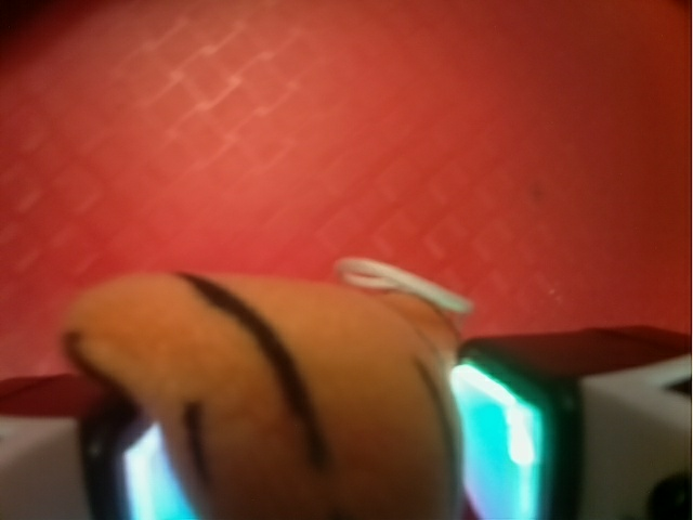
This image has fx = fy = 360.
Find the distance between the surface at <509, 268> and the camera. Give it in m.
0.079 metres.
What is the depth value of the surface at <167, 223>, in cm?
6.8 centimetres.
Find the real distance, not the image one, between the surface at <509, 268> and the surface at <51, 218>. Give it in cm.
9.5 centimetres.
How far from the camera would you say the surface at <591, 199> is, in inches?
3.3 inches.
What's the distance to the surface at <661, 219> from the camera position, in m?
0.087 metres.
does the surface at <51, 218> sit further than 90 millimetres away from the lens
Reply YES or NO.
NO.
